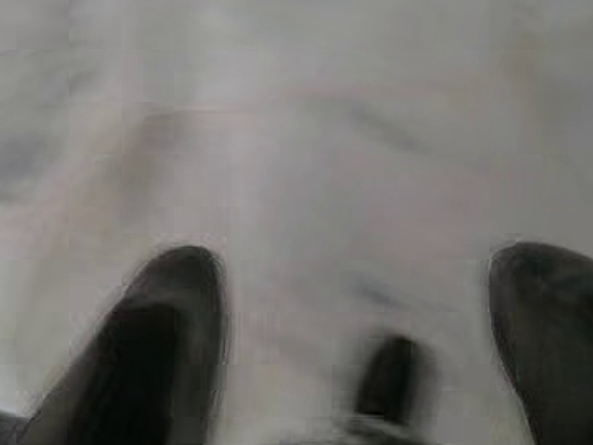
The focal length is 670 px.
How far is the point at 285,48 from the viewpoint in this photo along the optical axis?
2.520 feet

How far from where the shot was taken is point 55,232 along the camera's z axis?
74.1 centimetres

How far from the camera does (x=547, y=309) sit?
3.16 inches

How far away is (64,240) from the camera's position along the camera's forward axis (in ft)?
2.415

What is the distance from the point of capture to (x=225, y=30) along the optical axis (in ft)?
2.539

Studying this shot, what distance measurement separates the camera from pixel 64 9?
0.797 meters

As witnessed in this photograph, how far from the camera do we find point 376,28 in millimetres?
771

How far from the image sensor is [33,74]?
788mm
